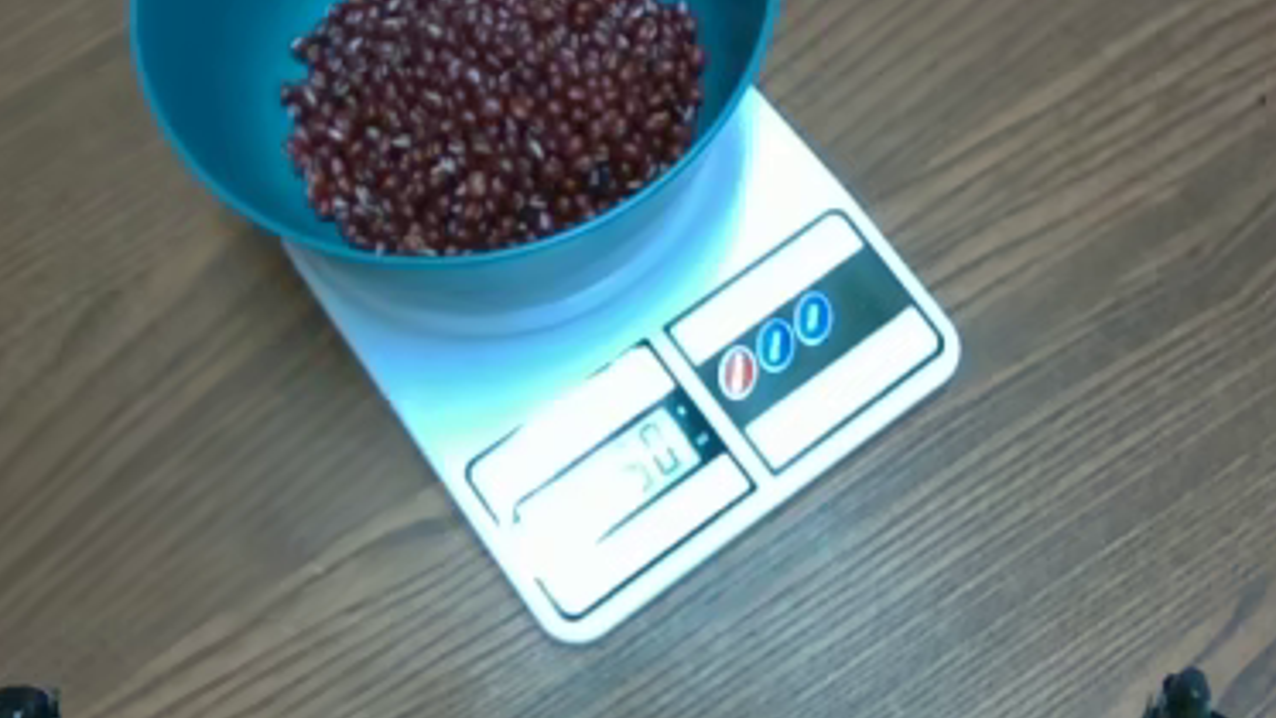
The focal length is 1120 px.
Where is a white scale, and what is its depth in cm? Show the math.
Position in the image: (627, 415)
Endpoints: (424, 457), (834, 177)
Span in the image = √((834 - 424)² + (457 - 177)²) = 496 px
Actual span ≈ 15.3 cm
Distance = focal length · actual span / span in the image = 1120 · 15.3 / 496 = 34.5 cm
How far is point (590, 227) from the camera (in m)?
0.263
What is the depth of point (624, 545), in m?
0.322
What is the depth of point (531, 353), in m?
0.334
